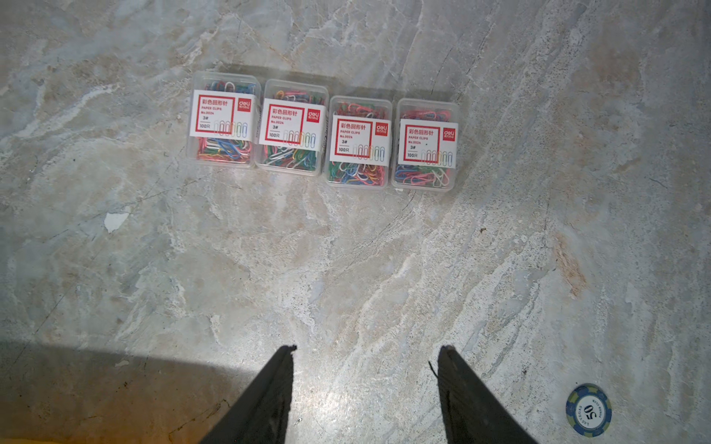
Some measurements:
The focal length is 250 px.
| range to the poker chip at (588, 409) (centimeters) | 22.1 |
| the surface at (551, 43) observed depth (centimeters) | 23.9 |
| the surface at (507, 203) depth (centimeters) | 23.0 |
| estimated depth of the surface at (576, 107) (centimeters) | 23.7 |
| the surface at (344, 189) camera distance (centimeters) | 22.6 |
